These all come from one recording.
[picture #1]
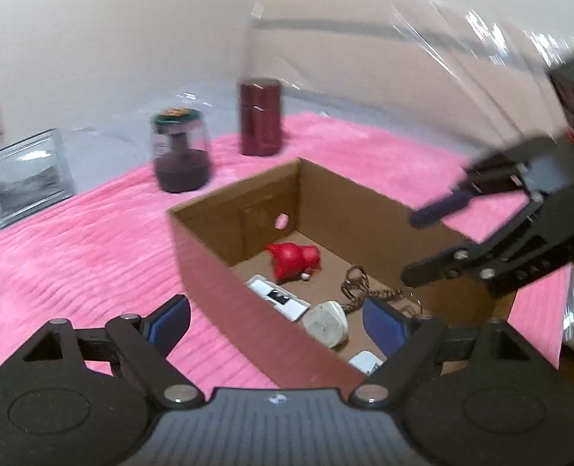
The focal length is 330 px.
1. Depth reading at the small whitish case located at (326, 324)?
0.343 m
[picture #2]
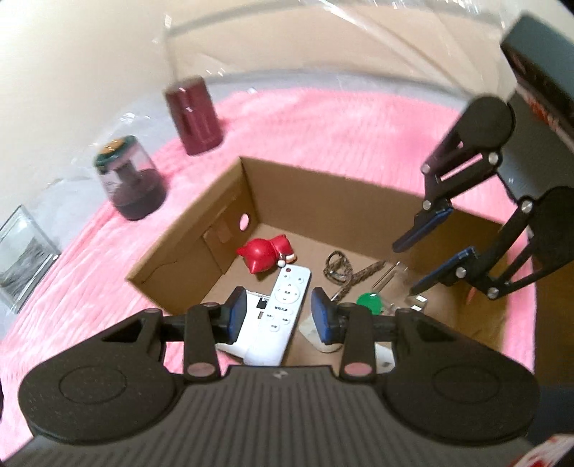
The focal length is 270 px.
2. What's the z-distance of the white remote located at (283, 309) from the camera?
0.303 m
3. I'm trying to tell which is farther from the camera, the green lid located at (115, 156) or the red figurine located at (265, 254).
The green lid
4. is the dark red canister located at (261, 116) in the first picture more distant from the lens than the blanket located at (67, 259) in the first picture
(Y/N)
Y
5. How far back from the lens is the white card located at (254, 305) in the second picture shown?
0.326 m
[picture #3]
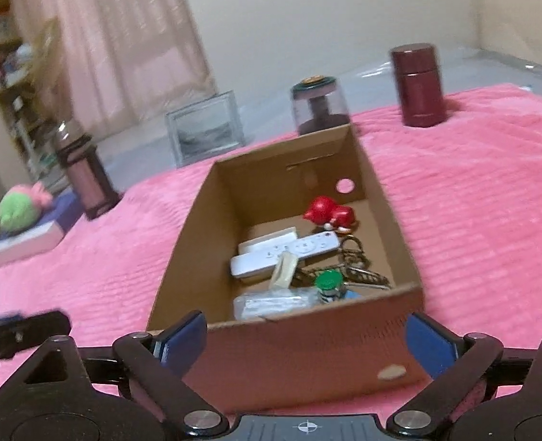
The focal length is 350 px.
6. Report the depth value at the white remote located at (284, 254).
0.434 m
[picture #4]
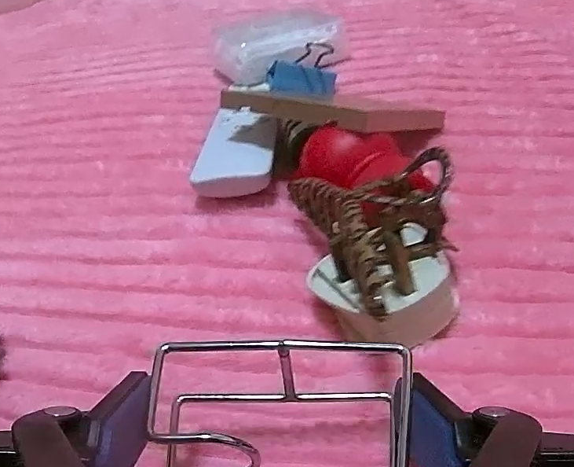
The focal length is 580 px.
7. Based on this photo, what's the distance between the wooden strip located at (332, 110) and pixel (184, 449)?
0.151 m
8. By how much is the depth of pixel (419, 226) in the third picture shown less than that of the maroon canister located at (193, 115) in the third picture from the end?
0.125 m
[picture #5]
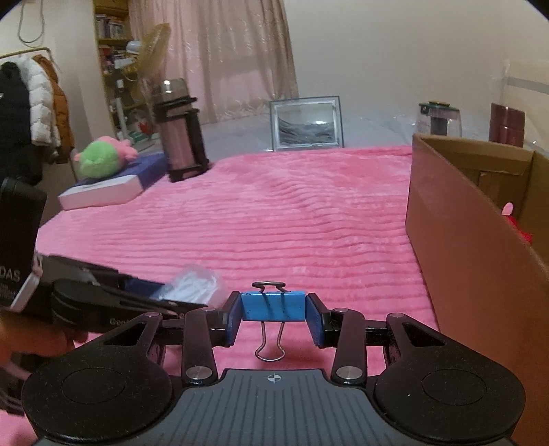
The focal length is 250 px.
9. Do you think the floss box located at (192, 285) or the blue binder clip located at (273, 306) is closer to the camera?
The blue binder clip
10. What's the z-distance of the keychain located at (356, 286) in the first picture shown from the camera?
0.428 m
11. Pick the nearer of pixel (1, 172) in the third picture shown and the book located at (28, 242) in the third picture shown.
The book located at (28, 242) in the third picture shown
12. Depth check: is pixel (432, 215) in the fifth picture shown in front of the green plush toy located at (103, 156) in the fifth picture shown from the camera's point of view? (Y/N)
Y
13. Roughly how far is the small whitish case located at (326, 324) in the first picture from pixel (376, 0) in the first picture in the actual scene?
1.218 m
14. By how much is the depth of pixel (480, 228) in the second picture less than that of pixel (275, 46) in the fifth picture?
1.323 m
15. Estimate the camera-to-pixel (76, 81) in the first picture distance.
0.970 m
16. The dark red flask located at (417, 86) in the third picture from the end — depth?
0.706 m
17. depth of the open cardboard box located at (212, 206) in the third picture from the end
0.482 m
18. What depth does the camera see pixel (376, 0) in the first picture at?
0.987 m
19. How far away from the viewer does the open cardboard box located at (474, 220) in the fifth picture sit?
0.128 m
